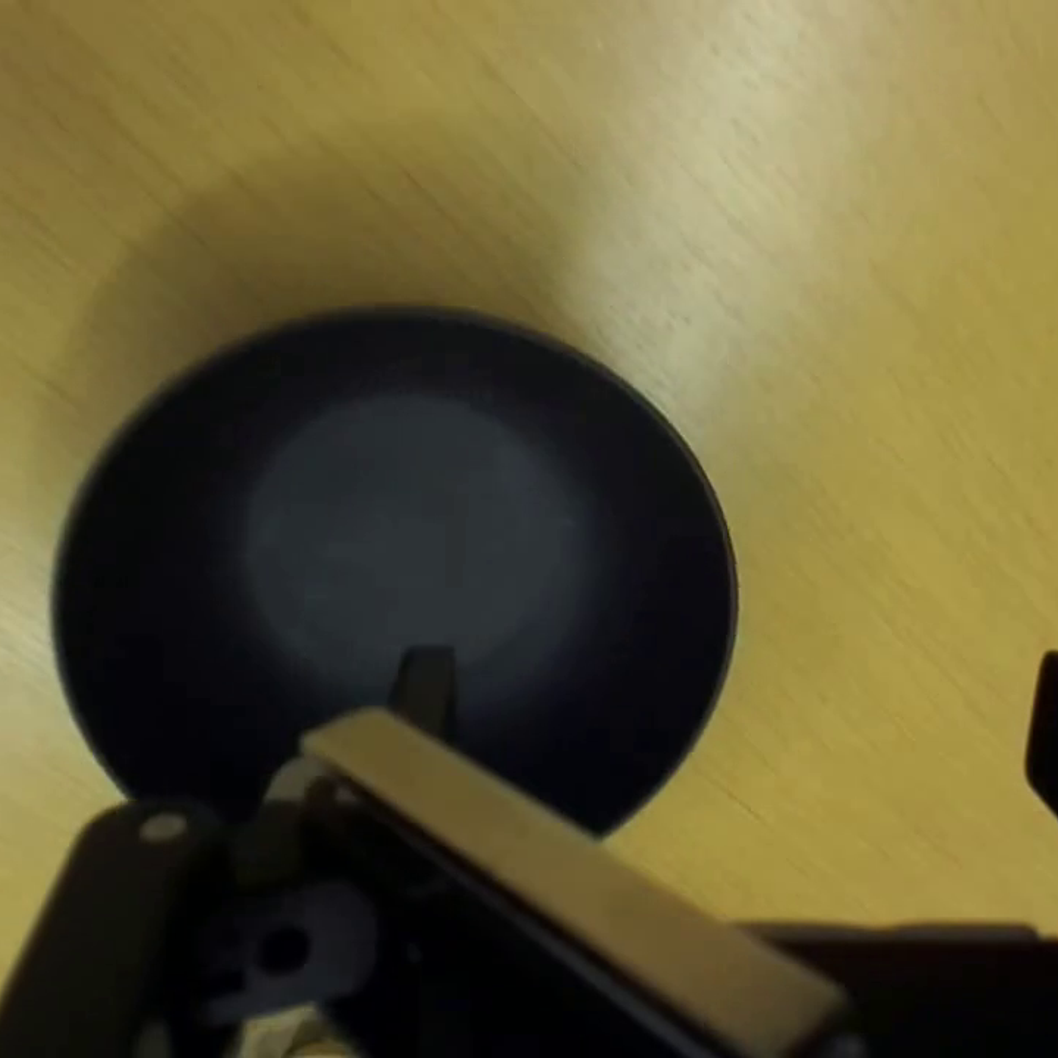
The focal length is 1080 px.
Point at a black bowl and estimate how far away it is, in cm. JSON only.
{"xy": [398, 482], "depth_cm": 31.9}
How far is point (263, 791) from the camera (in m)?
0.31
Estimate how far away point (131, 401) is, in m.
0.30
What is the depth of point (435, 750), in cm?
11.7
